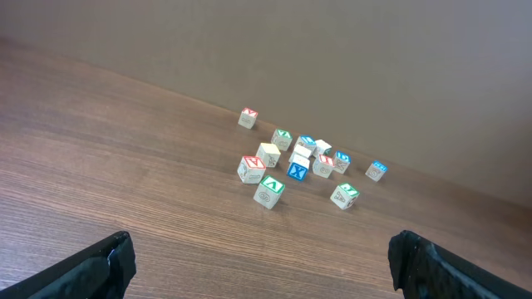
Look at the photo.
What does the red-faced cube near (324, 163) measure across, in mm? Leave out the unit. 38
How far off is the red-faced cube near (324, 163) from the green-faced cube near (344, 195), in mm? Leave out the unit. 79
